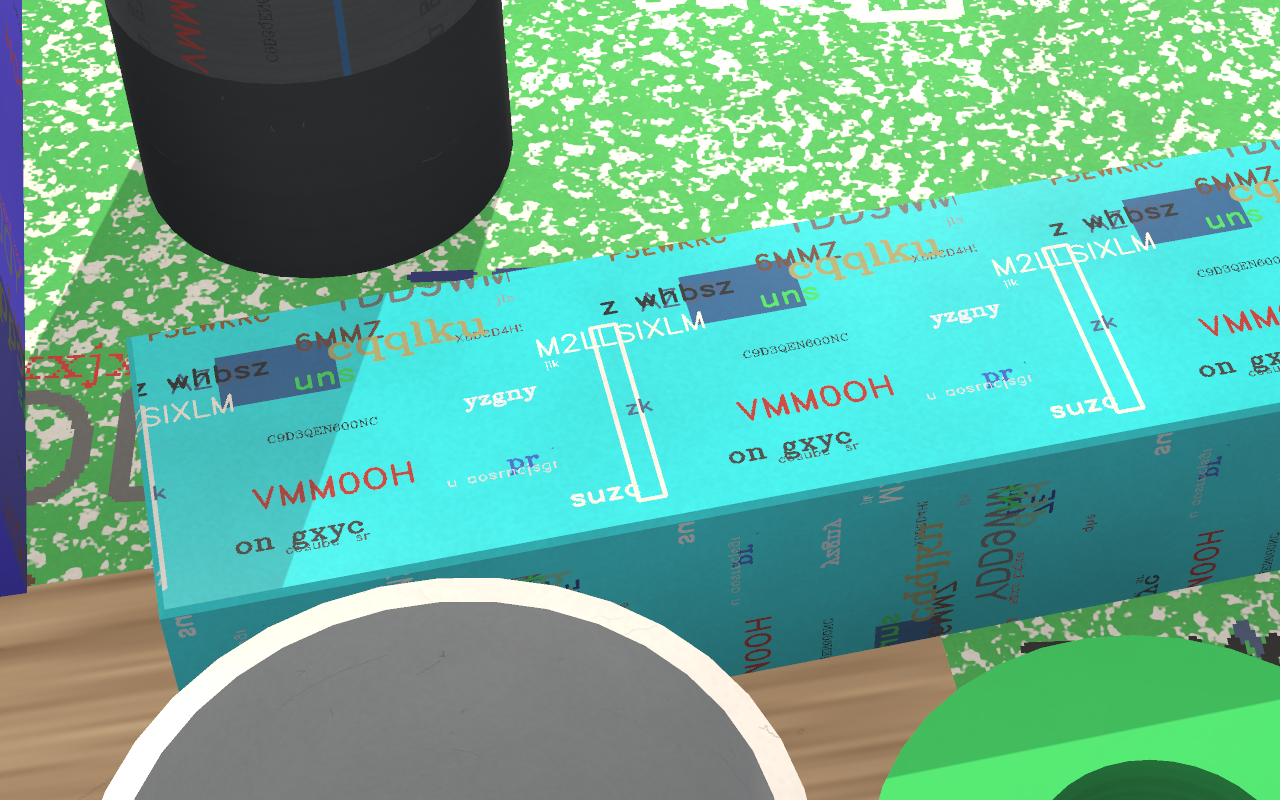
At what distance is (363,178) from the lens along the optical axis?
15.35 inches

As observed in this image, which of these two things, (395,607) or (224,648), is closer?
(395,607)

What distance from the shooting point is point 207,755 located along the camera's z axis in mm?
257

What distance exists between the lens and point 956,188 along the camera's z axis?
1.357 feet

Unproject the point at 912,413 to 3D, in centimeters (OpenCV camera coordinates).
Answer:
(3.5, 0.2, 33.4)

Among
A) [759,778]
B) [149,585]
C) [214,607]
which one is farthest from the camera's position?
[149,585]

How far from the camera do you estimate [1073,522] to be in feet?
1.12

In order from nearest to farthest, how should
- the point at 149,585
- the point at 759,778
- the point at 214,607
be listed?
the point at 759,778
the point at 214,607
the point at 149,585

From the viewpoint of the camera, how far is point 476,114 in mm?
399

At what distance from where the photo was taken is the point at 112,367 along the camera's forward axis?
1.287 feet

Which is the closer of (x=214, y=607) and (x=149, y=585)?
(x=214, y=607)

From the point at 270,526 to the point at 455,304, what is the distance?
0.04m

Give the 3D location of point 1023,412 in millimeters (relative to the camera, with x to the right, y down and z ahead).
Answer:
(49, 2, 333)

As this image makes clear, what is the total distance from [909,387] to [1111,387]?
26mm

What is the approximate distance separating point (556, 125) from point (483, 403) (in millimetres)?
100

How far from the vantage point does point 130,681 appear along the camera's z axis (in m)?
0.35

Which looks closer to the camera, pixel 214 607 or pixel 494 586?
pixel 494 586

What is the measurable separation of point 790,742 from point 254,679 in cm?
10.7

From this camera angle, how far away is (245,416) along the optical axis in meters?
0.34

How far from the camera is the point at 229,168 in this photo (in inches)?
15.30

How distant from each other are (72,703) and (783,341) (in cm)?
10.7

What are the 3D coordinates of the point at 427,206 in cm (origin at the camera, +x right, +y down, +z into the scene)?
(-3.3, -3.0, 40.1)

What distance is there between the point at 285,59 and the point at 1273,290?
0.463ft
